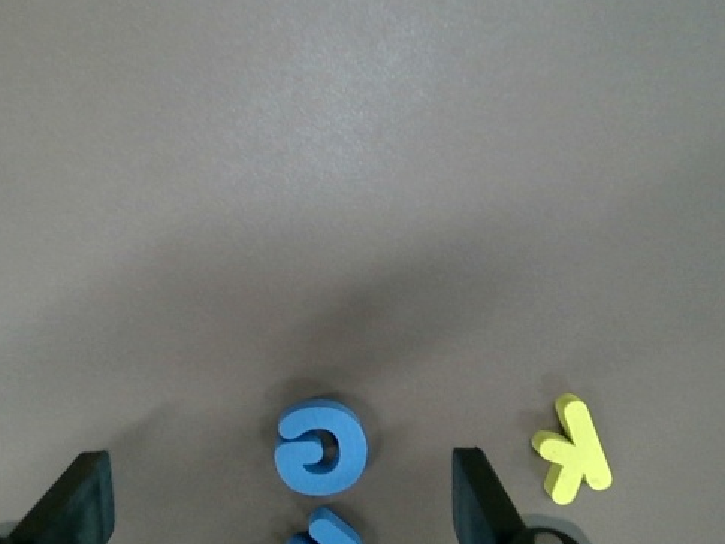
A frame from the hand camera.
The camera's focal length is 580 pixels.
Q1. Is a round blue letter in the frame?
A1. Yes.

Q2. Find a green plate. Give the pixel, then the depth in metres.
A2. The camera can't see the green plate from here.

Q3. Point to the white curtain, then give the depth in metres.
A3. I can't spot any white curtain.

